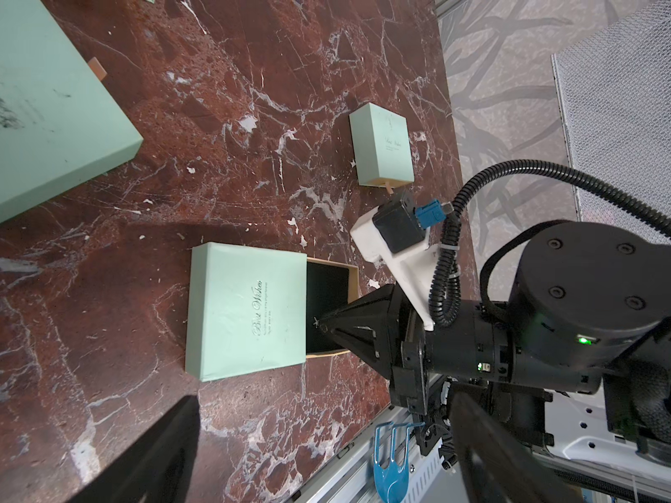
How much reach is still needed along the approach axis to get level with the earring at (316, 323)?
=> 15.9 centimeters.
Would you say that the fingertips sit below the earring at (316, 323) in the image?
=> Yes.
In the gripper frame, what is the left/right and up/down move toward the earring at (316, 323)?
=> Left by 0.8 centimeters, down by 10.0 centimeters.
